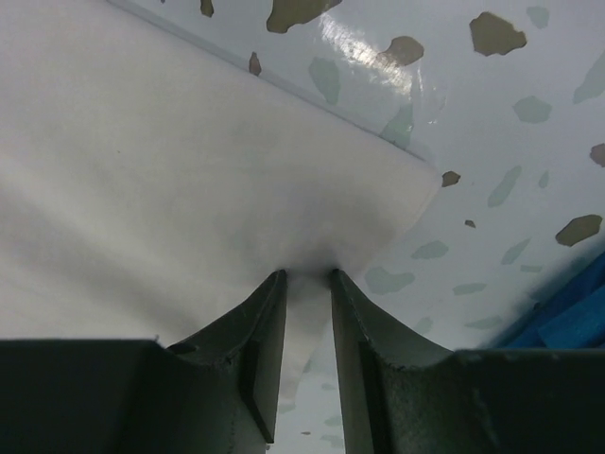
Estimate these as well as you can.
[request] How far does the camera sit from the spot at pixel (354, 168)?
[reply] 130 millimeters.
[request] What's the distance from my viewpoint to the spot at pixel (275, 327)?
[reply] 114 millimeters.
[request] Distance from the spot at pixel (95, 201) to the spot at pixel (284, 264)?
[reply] 71 millimeters.
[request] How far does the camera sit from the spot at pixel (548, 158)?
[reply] 135 millimeters.
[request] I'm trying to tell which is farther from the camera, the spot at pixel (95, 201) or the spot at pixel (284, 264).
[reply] The spot at pixel (284, 264).
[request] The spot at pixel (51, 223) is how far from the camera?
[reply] 130 millimeters.
